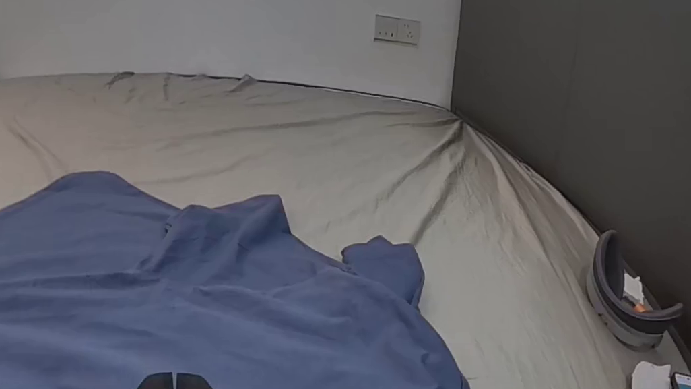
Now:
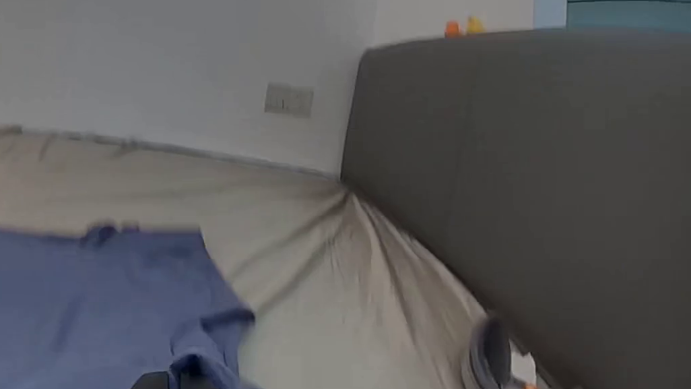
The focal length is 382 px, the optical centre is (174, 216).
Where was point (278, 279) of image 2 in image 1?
[425, 201]
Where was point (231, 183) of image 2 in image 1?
[354, 113]
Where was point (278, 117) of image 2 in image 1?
[388, 46]
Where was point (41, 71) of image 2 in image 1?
[147, 16]
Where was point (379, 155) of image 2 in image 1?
[490, 85]
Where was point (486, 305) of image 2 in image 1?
[599, 229]
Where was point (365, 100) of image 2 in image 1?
[471, 30]
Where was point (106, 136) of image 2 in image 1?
[219, 74]
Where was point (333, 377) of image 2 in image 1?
[489, 281]
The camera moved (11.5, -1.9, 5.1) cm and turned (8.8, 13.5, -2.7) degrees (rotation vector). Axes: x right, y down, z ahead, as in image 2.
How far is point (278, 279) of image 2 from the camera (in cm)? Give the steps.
Match in image 1: (425, 201)
Lens distortion: too large to triangulate
Estimated depth ≈ 57.5 cm
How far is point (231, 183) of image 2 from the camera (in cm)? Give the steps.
Match in image 1: (354, 113)
Lens distortion: too large to triangulate
Estimated depth ≈ 107.2 cm
